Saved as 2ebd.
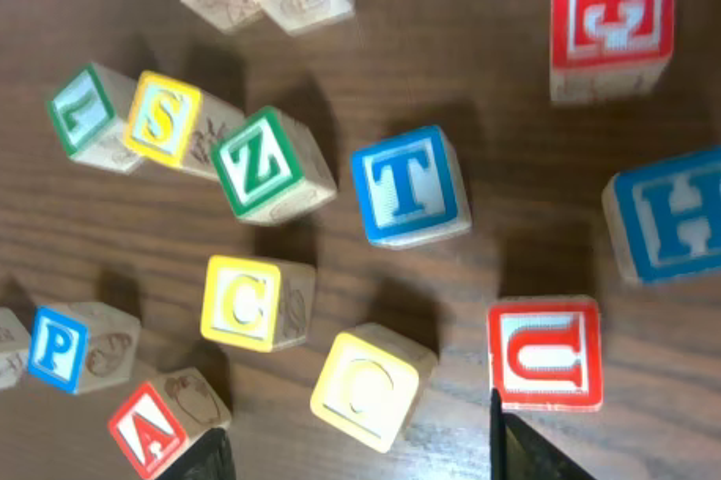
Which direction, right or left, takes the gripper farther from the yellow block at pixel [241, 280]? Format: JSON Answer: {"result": "right"}
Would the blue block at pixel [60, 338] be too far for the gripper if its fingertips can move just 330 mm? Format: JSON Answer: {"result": false}
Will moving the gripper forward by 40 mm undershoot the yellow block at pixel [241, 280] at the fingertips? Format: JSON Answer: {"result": true}
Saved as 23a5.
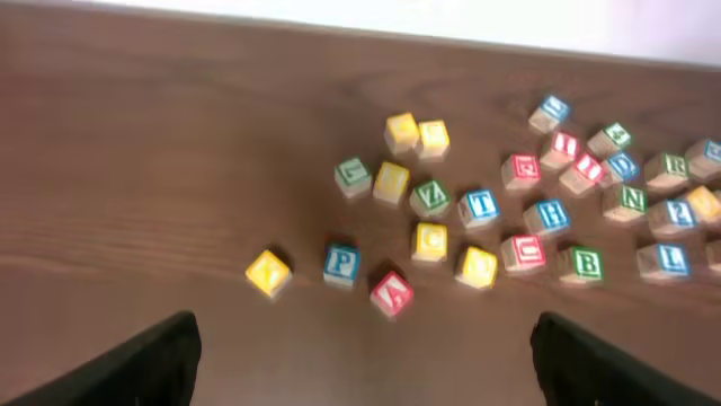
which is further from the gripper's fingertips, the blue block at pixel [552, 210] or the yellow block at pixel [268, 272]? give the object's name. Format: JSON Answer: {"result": "blue block"}
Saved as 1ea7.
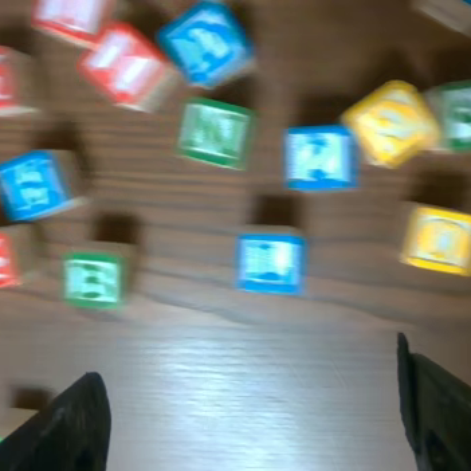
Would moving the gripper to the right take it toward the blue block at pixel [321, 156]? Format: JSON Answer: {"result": true}
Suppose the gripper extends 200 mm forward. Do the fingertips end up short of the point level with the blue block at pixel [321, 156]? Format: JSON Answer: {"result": false}
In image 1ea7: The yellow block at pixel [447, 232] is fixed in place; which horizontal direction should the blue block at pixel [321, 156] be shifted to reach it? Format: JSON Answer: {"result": "right"}
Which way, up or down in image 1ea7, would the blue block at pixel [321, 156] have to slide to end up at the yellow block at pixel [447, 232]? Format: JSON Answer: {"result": "down"}
